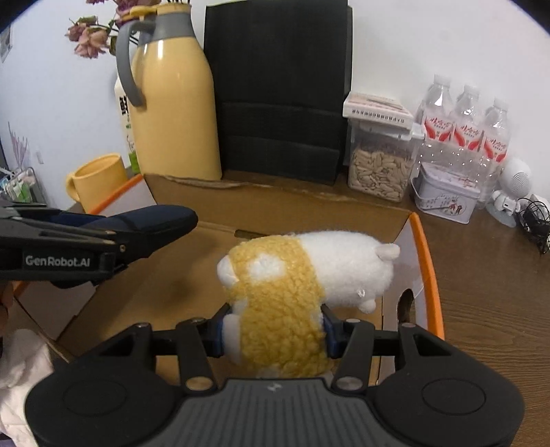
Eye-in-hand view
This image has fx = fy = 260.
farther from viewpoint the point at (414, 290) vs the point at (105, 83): The point at (105, 83).
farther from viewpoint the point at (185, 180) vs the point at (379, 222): The point at (185, 180).
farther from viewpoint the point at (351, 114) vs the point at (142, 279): The point at (351, 114).
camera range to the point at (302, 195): 25cm.
